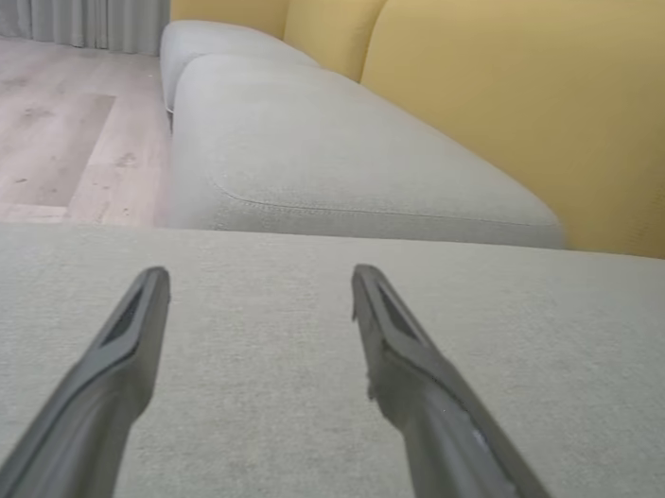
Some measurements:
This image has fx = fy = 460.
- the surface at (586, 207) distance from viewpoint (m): 0.776
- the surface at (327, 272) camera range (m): 0.351
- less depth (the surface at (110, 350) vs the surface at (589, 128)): surface at (110, 350)
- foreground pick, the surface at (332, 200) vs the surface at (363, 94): surface at (332, 200)
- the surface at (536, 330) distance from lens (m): 0.337
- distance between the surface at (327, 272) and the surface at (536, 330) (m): 0.147
